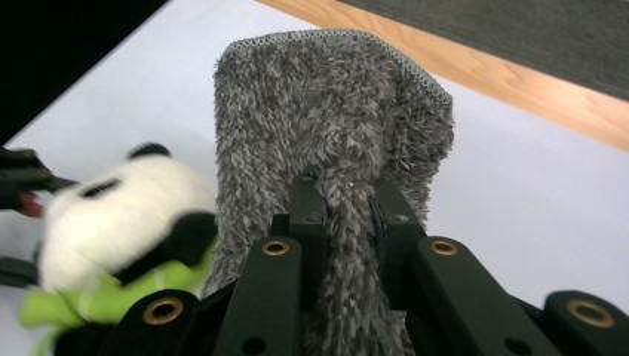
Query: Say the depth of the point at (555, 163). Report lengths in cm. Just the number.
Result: 27.1
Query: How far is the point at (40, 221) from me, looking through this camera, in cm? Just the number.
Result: 33.7
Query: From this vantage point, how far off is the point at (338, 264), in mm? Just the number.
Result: 81
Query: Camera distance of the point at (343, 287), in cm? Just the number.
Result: 7.9
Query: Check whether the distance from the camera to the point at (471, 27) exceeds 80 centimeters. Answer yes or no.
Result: yes
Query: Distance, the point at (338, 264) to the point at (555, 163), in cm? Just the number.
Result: 27.7
